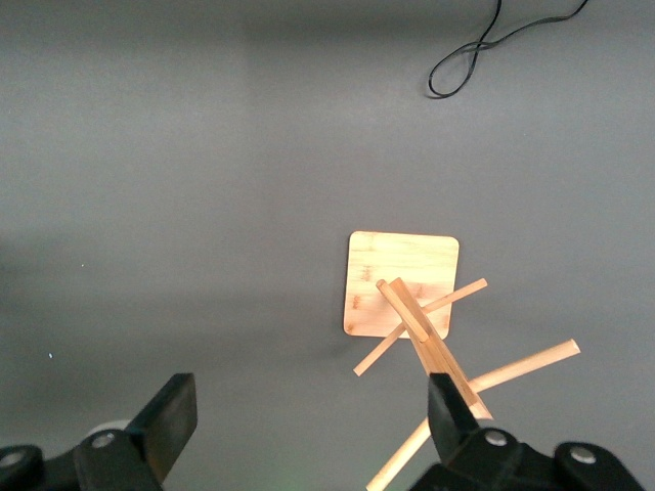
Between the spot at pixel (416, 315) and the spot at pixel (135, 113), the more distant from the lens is the spot at pixel (135, 113).
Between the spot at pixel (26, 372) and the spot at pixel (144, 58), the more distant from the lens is the spot at pixel (26, 372).
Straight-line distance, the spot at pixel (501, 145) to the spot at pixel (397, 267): 9 inches.
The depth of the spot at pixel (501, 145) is 22 inches.
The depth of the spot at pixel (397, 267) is 23 inches.
